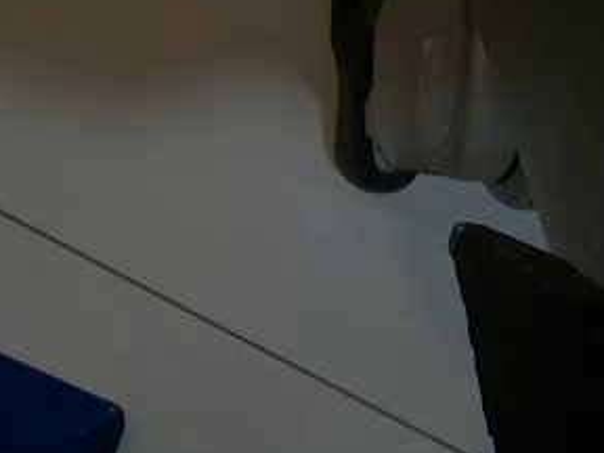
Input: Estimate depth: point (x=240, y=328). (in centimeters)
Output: 65.4 cm
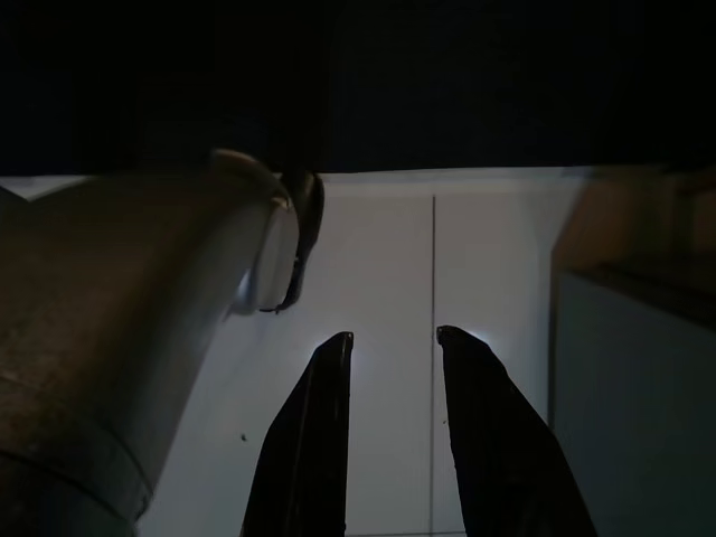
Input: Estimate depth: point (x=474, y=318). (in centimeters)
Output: 65.1 cm
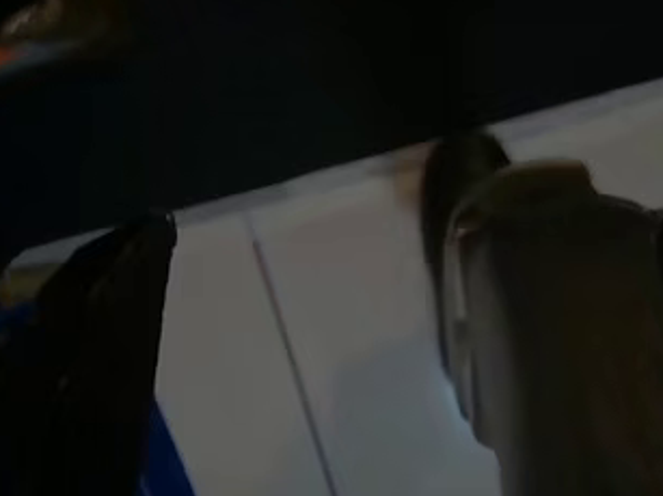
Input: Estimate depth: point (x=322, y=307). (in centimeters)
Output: 66.5 cm
